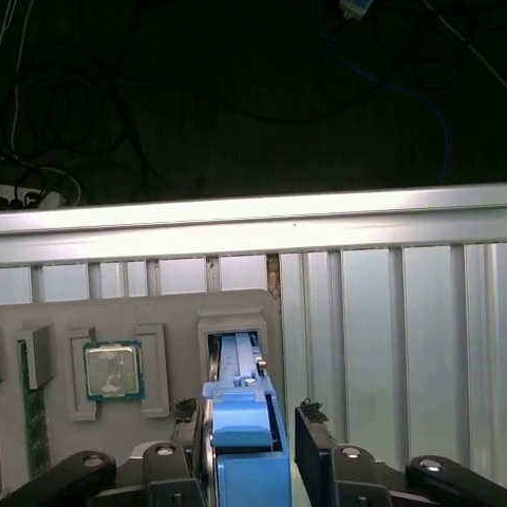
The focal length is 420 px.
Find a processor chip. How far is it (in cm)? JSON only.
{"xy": [113, 363], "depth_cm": 26.0}
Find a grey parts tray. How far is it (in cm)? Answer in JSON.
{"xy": [37, 380], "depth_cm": 25.4}
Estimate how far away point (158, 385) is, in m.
0.262
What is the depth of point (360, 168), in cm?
108.2
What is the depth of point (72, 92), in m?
1.109
